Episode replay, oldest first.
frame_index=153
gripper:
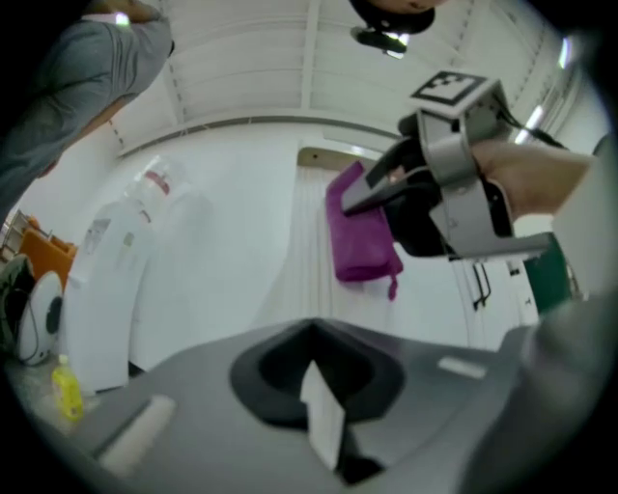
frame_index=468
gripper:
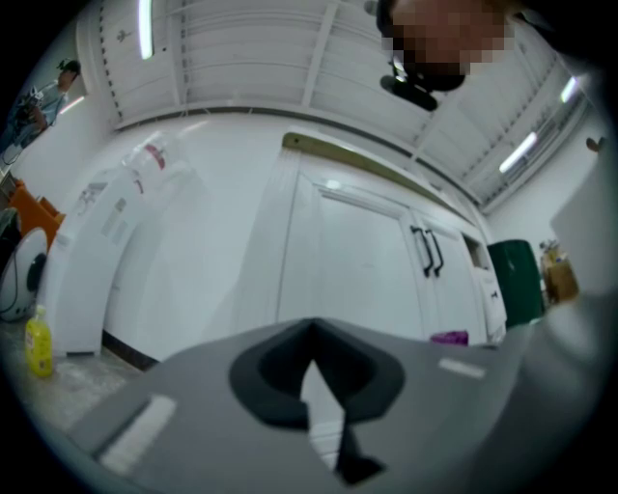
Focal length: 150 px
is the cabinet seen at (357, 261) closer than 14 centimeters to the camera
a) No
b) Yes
a
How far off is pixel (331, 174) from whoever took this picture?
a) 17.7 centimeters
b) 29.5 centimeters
b
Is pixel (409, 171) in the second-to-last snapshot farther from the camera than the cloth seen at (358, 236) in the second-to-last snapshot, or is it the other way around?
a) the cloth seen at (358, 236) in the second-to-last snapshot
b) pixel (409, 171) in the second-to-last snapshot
a
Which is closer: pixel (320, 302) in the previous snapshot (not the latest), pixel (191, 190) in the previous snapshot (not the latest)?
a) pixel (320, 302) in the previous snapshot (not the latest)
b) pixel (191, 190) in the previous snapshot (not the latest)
a
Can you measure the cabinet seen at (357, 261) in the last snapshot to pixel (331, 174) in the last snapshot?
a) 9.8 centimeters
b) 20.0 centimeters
b
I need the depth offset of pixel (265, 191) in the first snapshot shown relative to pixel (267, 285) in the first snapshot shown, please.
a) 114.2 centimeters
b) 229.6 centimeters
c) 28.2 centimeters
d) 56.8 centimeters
c
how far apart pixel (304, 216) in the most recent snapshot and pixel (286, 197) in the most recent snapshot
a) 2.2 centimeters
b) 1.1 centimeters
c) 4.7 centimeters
c
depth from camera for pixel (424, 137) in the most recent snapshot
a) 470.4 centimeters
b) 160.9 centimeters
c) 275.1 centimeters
b
